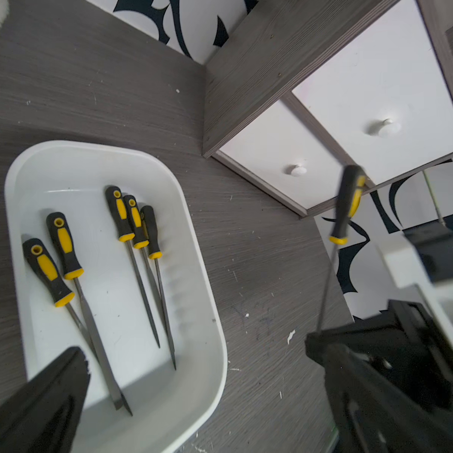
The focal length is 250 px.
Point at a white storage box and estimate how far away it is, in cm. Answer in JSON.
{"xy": [59, 176], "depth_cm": 24.5}
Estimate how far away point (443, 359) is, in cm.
18.4
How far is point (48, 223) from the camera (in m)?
0.237
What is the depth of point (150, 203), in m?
0.313
